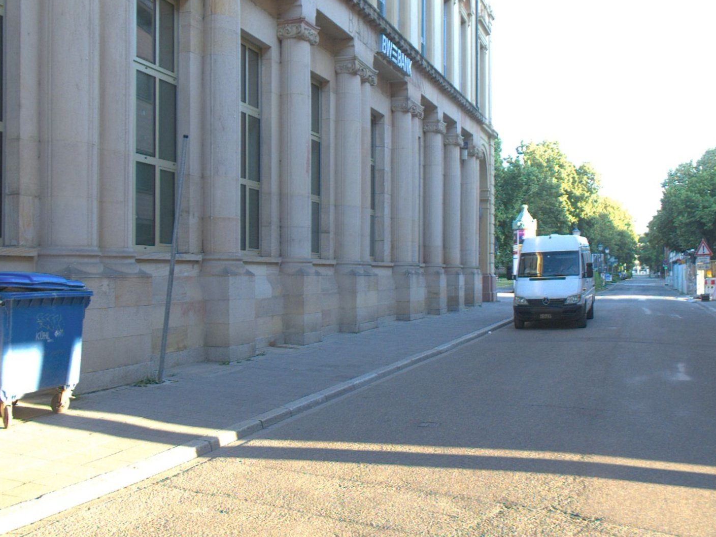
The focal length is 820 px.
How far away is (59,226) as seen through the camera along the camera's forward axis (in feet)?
30.7

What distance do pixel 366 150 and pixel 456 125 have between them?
33.8 feet

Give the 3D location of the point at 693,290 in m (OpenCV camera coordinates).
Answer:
(21.09, 1.28, 51.73)

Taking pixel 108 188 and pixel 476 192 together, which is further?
pixel 476 192

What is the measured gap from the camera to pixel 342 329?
1838 cm

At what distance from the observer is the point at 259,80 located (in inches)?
612

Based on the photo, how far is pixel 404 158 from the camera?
22.8m

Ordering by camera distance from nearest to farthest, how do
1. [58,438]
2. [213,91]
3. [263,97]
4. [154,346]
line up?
[58,438] < [154,346] < [213,91] < [263,97]

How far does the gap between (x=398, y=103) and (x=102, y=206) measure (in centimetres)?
1391

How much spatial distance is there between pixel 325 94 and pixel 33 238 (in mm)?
10040

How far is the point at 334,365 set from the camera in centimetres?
1309

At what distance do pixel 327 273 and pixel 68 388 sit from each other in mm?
10048

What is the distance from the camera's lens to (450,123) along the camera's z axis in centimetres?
2870

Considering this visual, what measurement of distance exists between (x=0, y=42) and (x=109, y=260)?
267cm

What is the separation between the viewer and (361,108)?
741 inches

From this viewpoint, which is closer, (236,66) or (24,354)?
(24,354)

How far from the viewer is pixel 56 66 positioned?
30.6ft

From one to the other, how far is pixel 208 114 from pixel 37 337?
6039 mm

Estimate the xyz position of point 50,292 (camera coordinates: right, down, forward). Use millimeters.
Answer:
(-3000, 222, 7969)

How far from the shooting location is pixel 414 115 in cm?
2332

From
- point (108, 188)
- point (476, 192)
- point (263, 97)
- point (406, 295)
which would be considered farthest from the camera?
point (476, 192)

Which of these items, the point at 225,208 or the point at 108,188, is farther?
the point at 225,208

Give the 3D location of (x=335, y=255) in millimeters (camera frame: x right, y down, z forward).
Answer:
(-517, -277, 18549)
